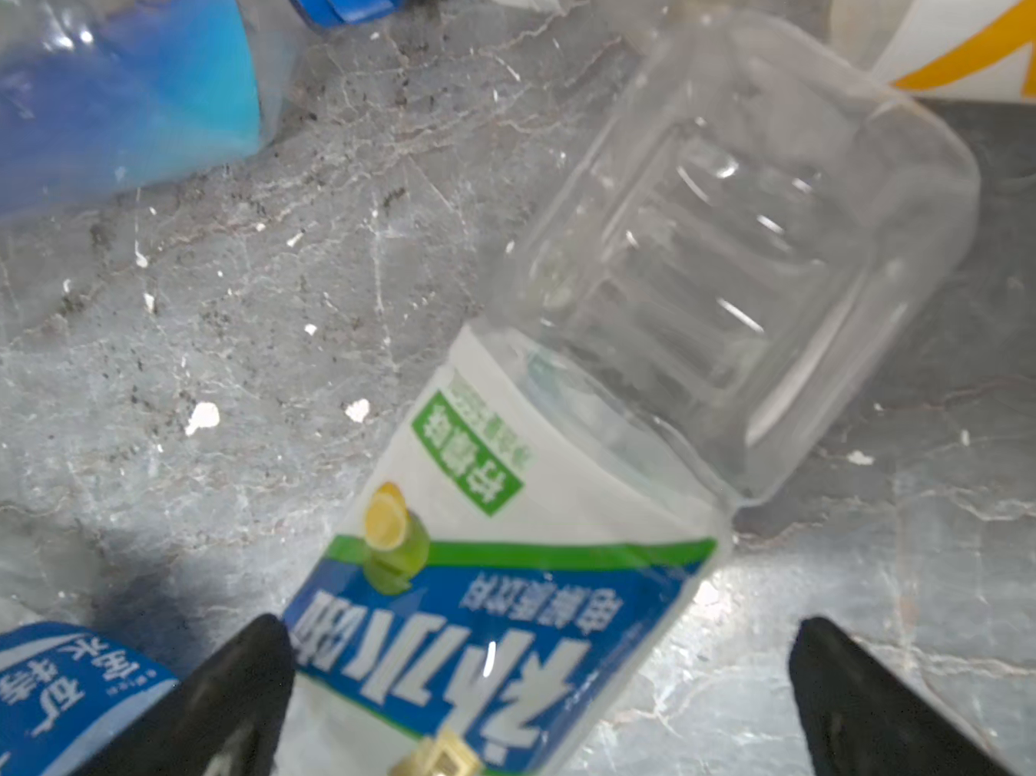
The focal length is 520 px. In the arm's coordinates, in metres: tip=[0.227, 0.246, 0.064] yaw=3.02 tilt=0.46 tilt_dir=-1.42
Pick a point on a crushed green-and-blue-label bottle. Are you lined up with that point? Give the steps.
Crushed green-and-blue-label bottle: pixel (556, 520)
Spot straight below the gripper: (554, 638)
Offset right in the image ~ 0.001 m
Offset up in the image ~ 0.023 m
Image right, in the arm's axes = (cos(yaw), sin(yaw)) = (cos(3.02), sin(3.02)) = (-0.993, 0.121)
Image up, in the arm's axes = (-sin(yaw), cos(yaw)) = (-0.121, -0.993)
Move = offset right * image right + offset up * image up = 0.001 * (-0.993, 0.121) + 0.023 * (-0.121, -0.993) = (-0.004, -0.023) m
Goal = tip + move = (0.227, 0.246) + (-0.004, -0.023) = (0.223, 0.223) m
Distance to move = sqrt((-0.004)**2 + (-0.023)**2) = 0.023 m
Lined up (within 0.02 m)? 0.023 >= 0.02, so no
